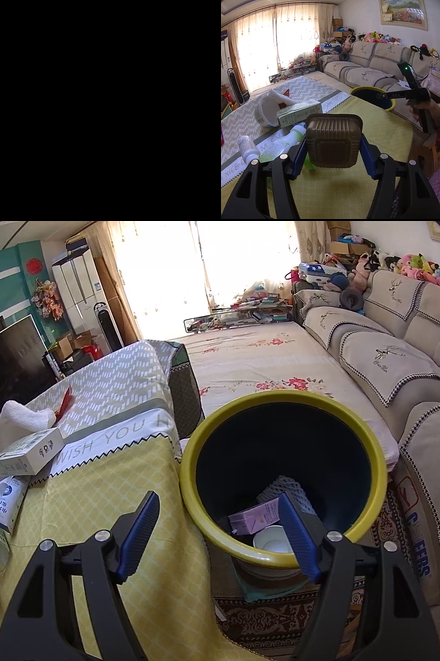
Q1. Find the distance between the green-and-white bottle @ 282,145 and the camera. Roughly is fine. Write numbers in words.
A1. Eighteen centimetres.

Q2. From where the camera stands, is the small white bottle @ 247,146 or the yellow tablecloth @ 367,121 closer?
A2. The small white bottle.

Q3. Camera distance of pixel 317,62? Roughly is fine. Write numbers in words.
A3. Two hundred sixty-four centimetres.

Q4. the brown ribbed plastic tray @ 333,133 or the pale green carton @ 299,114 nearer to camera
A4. The brown ribbed plastic tray.

